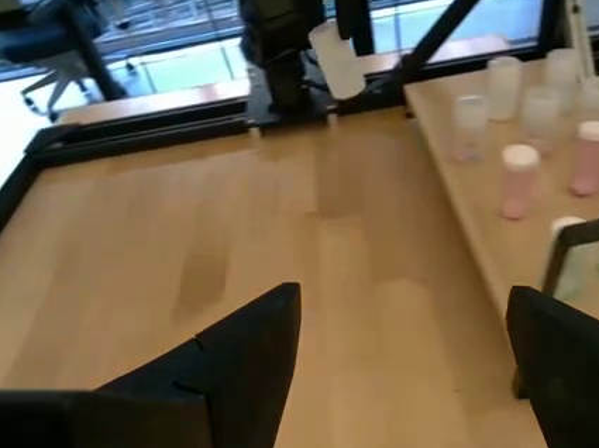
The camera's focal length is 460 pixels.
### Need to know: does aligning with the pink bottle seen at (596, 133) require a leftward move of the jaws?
no

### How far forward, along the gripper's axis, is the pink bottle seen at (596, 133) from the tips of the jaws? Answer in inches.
10.6 in

